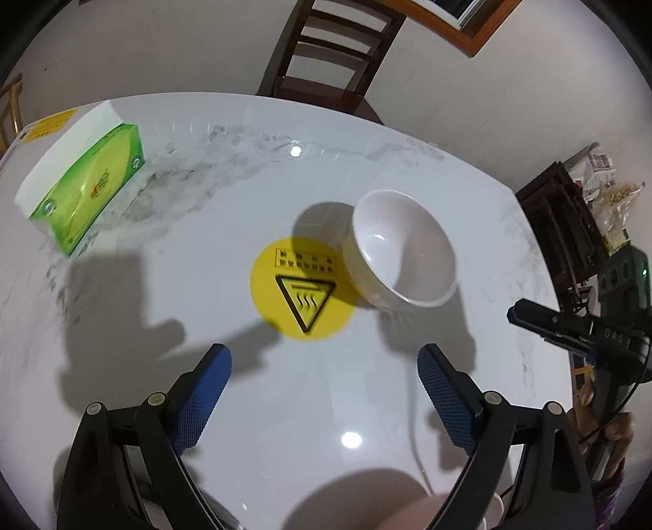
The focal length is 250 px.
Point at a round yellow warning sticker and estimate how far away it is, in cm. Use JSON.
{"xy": [304, 288], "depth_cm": 22.3}
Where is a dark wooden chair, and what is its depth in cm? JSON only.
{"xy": [318, 90], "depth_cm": 69.4}
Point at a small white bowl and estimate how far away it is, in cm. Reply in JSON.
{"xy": [401, 261], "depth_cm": 27.3}
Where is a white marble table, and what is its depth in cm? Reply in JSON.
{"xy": [163, 253], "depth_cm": 18.7}
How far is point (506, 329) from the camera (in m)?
0.32
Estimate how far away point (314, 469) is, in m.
0.16
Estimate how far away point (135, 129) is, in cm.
16.1
